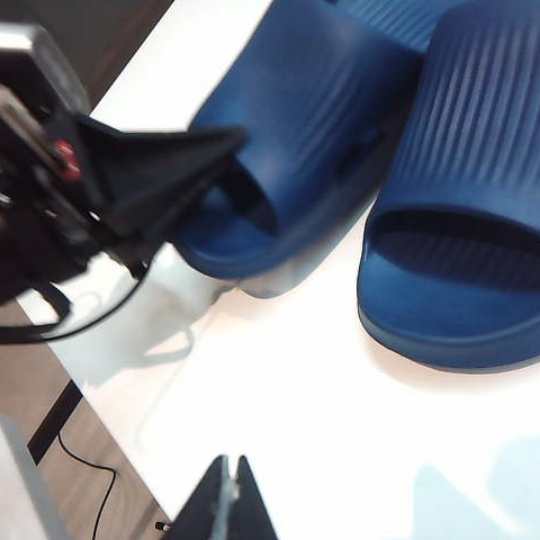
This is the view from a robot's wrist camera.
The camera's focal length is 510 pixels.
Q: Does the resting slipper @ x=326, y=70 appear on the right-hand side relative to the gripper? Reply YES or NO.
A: YES
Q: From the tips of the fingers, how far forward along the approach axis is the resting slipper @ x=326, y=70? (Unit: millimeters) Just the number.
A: 202
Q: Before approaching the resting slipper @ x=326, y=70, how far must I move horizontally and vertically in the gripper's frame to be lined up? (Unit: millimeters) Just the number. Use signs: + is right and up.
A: [28, 33]
